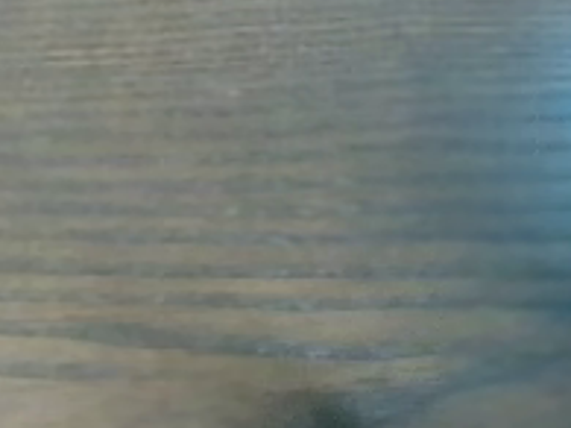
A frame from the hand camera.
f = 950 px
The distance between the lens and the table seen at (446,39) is 8 inches.
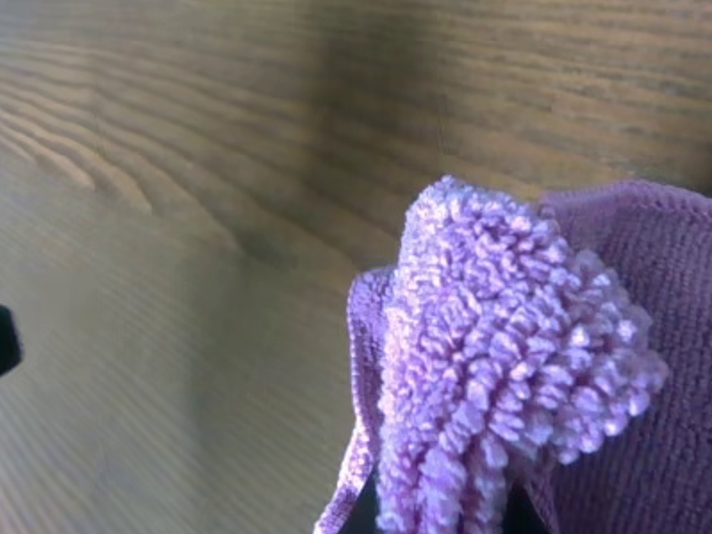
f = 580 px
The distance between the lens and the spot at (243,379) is 9 inches.
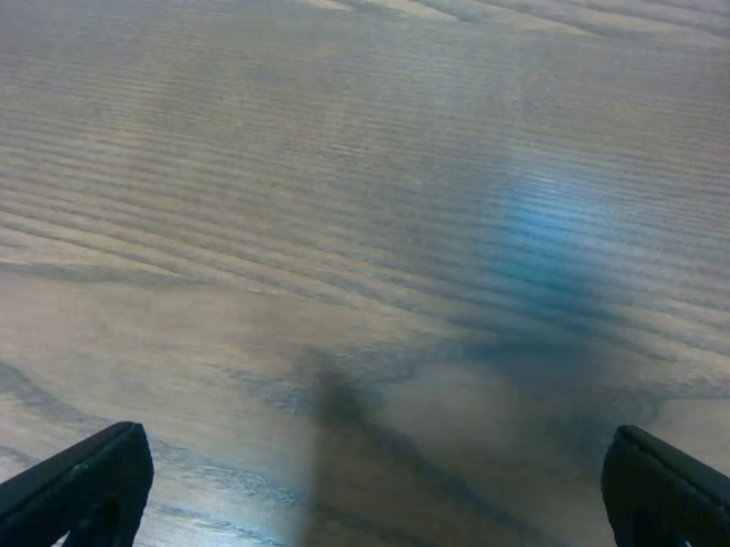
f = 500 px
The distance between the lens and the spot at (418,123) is 9 inches.
